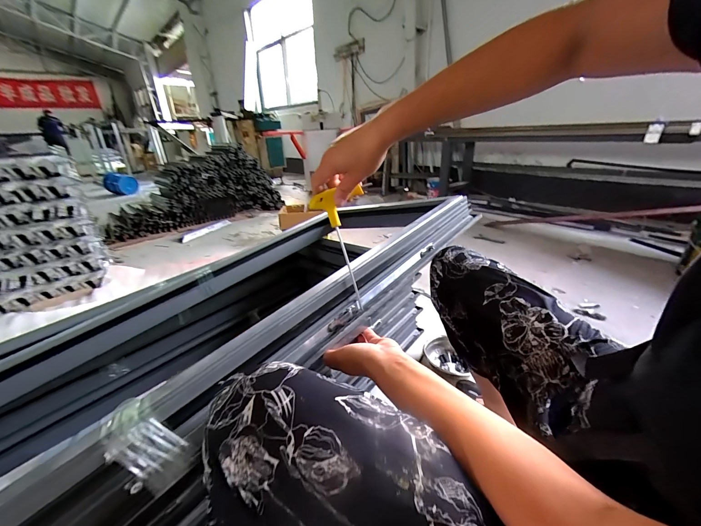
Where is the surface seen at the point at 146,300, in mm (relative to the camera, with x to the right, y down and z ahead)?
(-495, 92, 728)

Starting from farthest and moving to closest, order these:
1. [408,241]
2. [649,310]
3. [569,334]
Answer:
[649,310] > [408,241] > [569,334]

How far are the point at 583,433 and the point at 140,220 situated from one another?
2.773 m

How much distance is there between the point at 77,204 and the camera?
4.751 ft

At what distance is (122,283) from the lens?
5.269 feet

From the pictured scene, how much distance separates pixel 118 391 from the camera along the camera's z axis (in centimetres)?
81.6

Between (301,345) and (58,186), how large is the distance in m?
1.672

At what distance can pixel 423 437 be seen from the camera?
260 mm

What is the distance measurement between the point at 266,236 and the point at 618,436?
2.313 meters

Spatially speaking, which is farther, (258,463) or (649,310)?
(649,310)

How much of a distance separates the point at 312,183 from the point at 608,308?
1.406 m

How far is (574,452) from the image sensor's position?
27.5 cm

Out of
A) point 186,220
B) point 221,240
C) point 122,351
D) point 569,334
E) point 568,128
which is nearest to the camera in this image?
point 569,334

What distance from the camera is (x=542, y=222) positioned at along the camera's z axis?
7.264 feet

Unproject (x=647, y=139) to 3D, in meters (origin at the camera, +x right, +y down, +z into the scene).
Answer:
(1.525, -0.634, 1.542)

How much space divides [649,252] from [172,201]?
327.0 centimetres

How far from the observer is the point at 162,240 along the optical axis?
2.348 metres

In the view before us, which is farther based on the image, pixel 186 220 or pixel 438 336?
pixel 186 220

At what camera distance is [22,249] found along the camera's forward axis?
4.479ft

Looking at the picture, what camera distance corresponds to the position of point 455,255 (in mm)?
618

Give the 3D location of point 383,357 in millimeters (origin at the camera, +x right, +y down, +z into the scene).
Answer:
(41, 116, 367)

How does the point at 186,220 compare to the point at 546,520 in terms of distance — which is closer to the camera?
the point at 546,520

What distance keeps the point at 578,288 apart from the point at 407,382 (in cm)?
146.2
